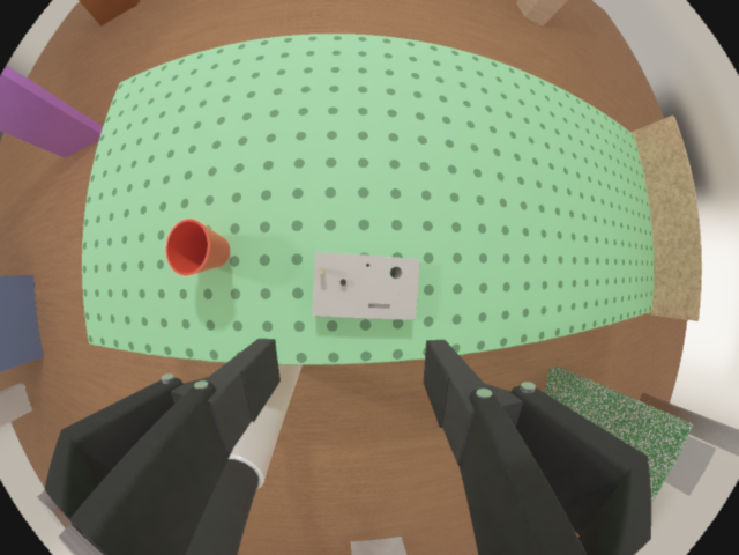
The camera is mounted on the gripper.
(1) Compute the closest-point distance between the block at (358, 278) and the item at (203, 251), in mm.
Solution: About 120 mm
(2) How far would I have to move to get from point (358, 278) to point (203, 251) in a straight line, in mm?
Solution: About 224 mm
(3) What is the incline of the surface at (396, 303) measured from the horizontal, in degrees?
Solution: About 1 deg
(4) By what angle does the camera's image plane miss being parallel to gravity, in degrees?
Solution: About 83 deg
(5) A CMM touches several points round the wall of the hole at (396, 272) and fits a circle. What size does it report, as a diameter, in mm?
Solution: About 16 mm
